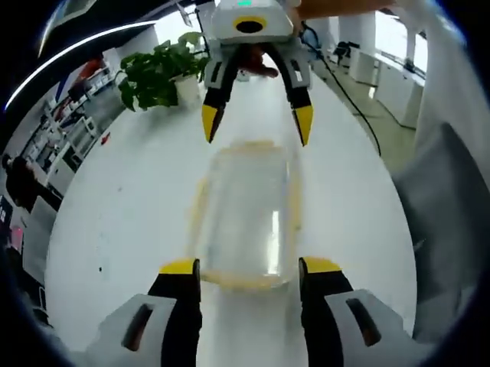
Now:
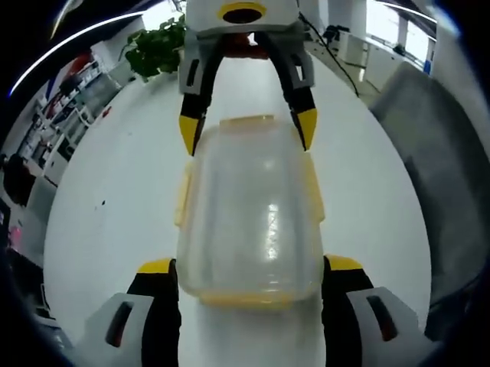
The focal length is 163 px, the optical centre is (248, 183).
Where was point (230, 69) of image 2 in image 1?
[234, 110]
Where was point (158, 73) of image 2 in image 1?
[156, 103]
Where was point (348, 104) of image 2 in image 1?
[370, 176]
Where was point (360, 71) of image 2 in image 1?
[370, 90]
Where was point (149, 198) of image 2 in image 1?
[144, 288]
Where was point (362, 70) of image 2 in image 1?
[372, 89]
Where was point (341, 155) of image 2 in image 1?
[348, 268]
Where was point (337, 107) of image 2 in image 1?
[357, 185]
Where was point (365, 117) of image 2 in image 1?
[387, 197]
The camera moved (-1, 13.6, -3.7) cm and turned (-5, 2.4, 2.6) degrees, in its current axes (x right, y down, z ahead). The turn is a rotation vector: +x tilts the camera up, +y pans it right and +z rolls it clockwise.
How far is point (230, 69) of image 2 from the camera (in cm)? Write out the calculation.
In image 1: (234, 110)
Lens distortion: too large to triangulate
Estimated depth ≈ 44.0 cm
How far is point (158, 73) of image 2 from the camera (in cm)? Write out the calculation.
In image 1: (156, 103)
Lens distortion: too large to triangulate
Estimated depth ≈ 47.1 cm
